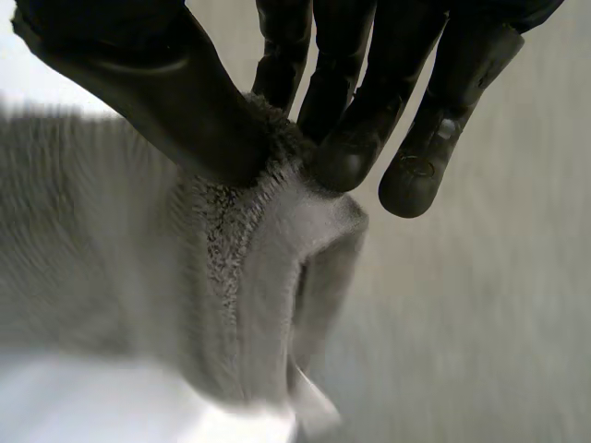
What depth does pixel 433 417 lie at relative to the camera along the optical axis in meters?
0.676

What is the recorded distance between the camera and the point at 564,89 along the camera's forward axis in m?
0.497

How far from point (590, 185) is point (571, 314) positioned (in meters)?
0.204

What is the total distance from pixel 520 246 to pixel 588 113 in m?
0.207

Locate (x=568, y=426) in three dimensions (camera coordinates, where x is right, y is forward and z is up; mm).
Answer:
(470, 616, -355)

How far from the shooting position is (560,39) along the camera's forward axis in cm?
48.4

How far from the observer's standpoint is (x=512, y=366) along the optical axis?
2.006ft

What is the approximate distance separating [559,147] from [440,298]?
28.9 centimetres

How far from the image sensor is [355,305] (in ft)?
2.174

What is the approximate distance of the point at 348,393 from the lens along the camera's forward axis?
71.3 cm

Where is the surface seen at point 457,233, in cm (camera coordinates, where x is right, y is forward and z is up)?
(26.5, 58.3, -2.5)

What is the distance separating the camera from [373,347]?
0.674 metres

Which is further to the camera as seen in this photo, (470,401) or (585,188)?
(470,401)

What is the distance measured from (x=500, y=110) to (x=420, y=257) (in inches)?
9.95

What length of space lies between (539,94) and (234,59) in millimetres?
465

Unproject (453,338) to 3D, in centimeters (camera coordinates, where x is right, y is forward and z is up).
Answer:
(28.0, 62.7, -20.8)

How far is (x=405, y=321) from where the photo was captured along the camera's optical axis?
64.4 cm

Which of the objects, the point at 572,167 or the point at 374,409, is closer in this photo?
the point at 572,167

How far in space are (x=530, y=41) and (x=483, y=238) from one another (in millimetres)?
287

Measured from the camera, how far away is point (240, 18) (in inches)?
23.07

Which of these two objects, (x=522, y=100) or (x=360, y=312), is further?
(x=360, y=312)
